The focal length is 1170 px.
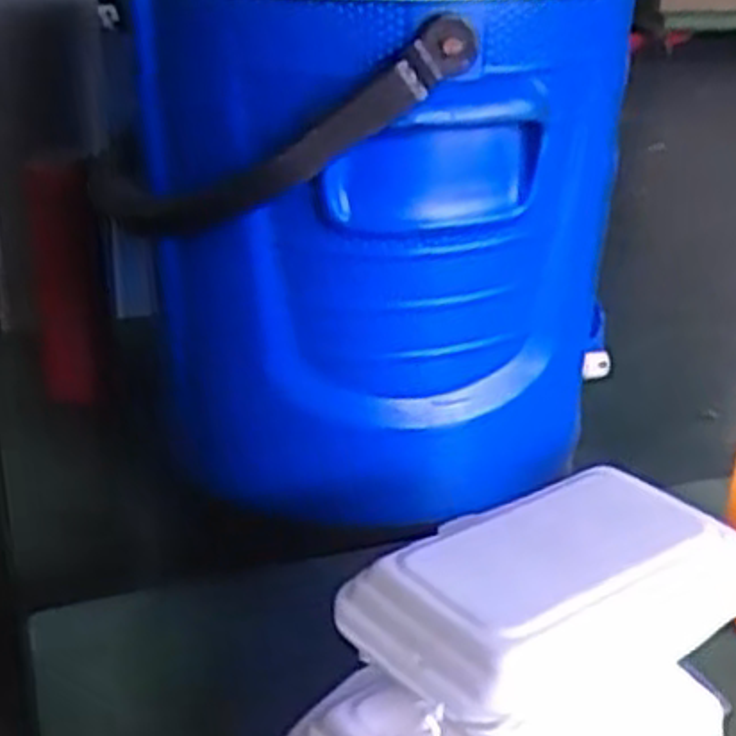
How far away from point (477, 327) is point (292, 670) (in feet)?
0.771

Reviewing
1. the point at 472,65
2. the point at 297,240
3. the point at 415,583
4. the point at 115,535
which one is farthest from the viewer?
the point at 115,535

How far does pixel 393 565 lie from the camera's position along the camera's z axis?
0.508 metres

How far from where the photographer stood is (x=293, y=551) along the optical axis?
73.3 centimetres

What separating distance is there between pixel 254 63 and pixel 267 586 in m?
0.306

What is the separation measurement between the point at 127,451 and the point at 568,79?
587mm

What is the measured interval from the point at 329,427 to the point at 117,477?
1.341 feet

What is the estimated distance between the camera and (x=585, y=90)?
27.47 inches

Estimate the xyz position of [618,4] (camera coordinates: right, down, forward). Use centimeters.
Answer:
(14.8, -21.5, 67.8)

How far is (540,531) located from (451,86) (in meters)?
0.248

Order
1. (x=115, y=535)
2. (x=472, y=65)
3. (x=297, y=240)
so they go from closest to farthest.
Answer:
(x=472, y=65) < (x=297, y=240) < (x=115, y=535)

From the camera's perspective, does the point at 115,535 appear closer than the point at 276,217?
No

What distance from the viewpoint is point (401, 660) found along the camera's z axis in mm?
485

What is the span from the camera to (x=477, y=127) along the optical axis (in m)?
0.638

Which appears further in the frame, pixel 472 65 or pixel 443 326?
pixel 443 326

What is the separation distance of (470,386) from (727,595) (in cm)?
24.2

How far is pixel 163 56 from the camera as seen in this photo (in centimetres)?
67.6

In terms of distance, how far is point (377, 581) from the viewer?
505mm

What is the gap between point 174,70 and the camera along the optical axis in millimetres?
682

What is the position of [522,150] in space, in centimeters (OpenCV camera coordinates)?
(8.8, -12.4, 65.9)

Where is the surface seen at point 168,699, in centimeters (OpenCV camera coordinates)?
(-11.9, 19.9, 71.5)

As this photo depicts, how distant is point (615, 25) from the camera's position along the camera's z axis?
2.235 ft

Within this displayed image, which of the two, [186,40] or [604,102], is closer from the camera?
[186,40]
